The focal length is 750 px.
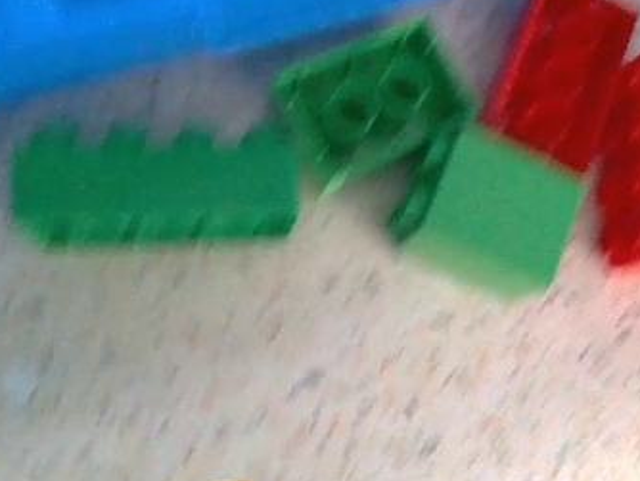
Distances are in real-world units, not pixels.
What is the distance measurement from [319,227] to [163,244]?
0.138 ft

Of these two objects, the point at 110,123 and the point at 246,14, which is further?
the point at 110,123

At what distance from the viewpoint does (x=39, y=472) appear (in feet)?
0.640

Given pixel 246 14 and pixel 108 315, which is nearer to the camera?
pixel 246 14

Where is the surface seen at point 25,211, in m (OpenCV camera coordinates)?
(-0.064, -0.006, 0.175)

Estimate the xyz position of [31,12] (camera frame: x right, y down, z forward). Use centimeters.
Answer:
(-5.5, -4.4, 15.4)

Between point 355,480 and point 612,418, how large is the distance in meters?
0.080

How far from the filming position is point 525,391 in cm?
21.4

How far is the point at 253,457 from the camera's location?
0.202 metres

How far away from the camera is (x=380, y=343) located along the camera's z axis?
0.211 meters

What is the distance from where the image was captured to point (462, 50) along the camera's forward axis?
0.759 ft

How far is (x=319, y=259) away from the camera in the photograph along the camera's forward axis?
8.40 inches

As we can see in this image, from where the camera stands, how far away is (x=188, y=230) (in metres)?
0.194

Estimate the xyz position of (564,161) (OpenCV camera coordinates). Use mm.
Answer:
(70, -23, 206)

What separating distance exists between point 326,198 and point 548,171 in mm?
63

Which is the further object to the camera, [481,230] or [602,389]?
[602,389]

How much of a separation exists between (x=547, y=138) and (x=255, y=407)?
0.110 m

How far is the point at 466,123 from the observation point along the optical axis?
0.198 m

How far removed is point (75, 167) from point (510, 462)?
0.139 metres

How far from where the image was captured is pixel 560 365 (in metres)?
0.217

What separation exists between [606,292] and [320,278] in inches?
3.51
